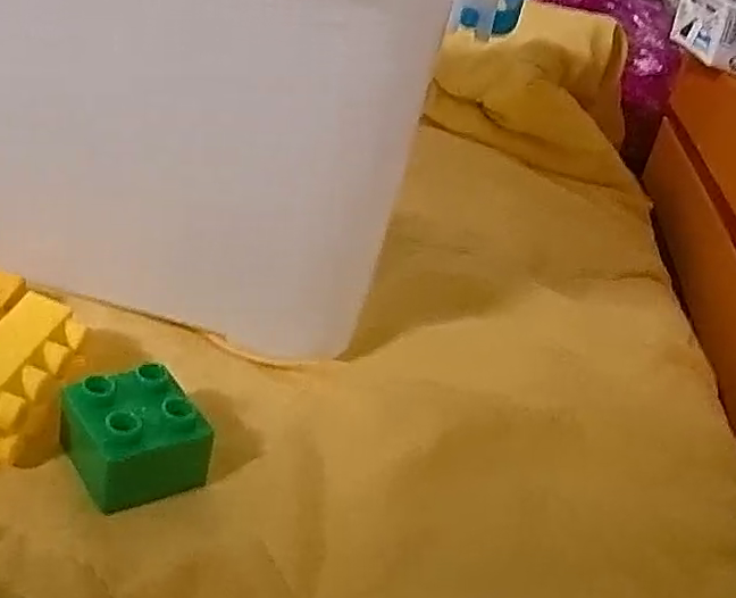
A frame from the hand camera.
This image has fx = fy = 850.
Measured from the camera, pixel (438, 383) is 255 millimetres away.
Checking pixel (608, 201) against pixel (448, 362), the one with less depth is pixel (448, 362).
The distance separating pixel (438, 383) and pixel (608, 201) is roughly 189 millimetres.
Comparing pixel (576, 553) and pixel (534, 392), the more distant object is pixel (534, 392).
